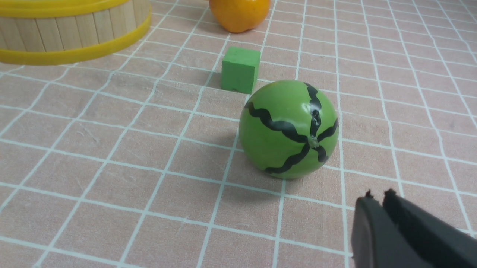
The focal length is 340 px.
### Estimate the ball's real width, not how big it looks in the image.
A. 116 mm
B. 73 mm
B

